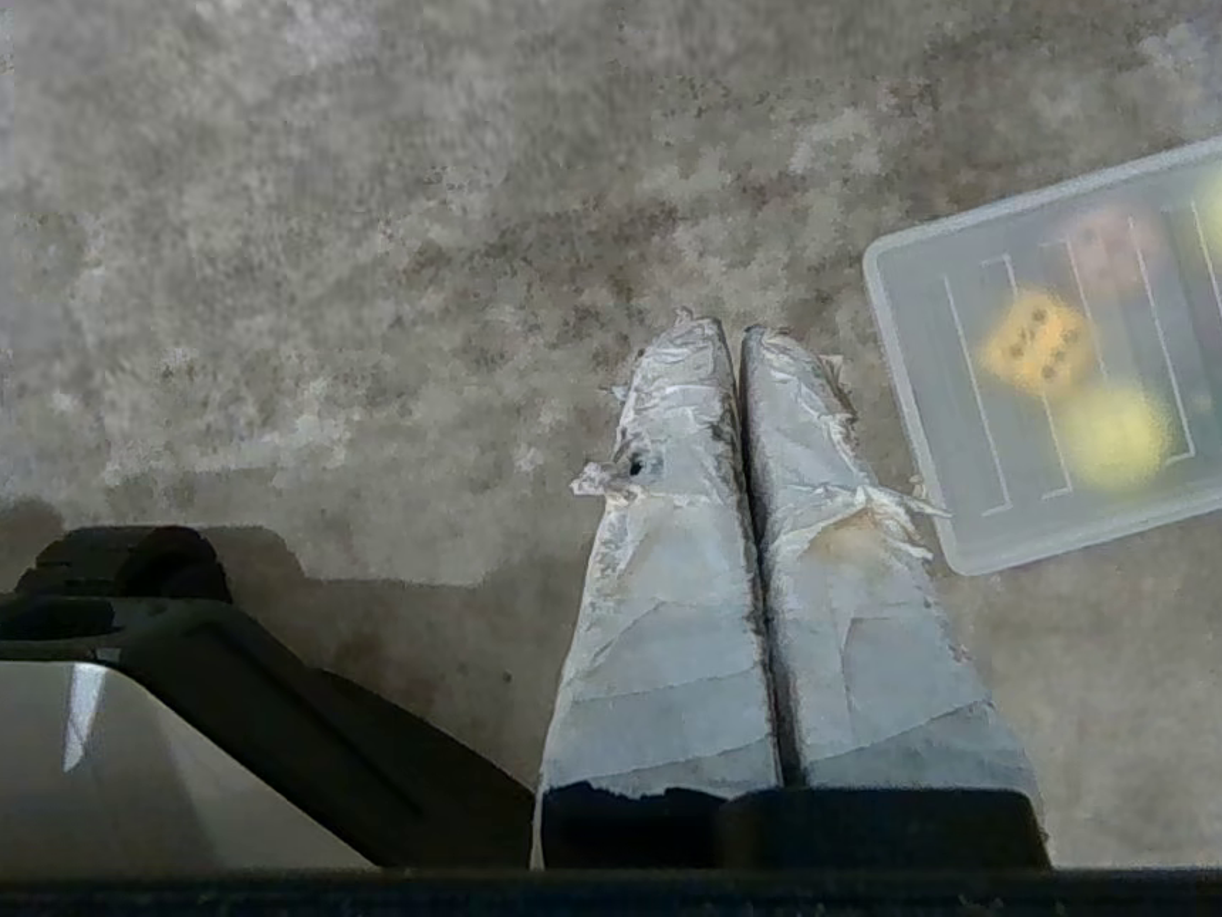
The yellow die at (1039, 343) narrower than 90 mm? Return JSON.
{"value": true}
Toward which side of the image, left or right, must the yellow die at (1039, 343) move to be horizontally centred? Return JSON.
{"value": "left"}
